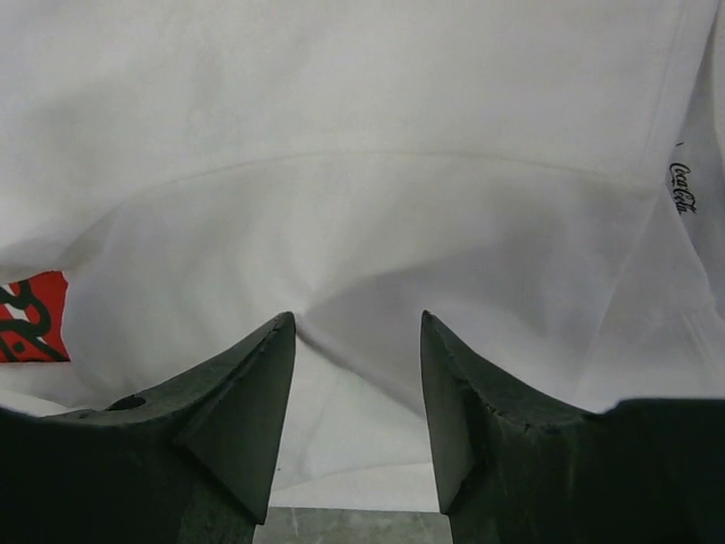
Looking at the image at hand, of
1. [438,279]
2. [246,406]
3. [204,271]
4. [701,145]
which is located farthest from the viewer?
[204,271]

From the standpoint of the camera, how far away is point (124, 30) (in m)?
0.170

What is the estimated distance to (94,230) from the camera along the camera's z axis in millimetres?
205

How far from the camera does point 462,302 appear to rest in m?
0.170

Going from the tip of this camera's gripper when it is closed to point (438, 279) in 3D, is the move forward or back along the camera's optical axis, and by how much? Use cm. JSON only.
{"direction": "forward", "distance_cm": 2.0}

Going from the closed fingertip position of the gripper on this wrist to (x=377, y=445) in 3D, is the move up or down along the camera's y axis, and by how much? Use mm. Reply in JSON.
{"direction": "down", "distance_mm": 58}

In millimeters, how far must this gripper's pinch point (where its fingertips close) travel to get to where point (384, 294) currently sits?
31

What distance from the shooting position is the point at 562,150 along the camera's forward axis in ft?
0.471

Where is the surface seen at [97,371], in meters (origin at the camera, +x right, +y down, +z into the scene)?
(-0.130, 0.048, 0.210)

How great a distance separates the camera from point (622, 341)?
0.159m

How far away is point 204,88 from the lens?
169 millimetres

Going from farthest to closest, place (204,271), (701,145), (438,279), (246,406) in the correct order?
1. (204,271)
2. (438,279)
3. (701,145)
4. (246,406)

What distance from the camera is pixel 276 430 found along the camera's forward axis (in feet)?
0.407

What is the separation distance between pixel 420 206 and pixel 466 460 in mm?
103

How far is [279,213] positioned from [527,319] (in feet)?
0.340

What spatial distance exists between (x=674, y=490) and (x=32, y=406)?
29.7 centimetres

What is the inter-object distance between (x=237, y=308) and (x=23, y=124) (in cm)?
12.6

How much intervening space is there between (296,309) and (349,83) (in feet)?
0.305

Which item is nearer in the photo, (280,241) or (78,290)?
(280,241)

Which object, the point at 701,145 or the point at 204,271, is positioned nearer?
the point at 701,145

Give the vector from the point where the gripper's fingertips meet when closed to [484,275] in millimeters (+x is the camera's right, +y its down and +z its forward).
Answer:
(47, -16, 15)

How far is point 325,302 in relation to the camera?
186mm

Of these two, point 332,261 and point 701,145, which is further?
point 332,261

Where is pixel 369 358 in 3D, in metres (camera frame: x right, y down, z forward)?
(-0.001, 0.037, 0.188)

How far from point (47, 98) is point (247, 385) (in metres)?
0.176

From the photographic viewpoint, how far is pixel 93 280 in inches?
8.46

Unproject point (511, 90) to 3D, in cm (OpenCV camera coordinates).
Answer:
(4.5, -5.7, 14.2)
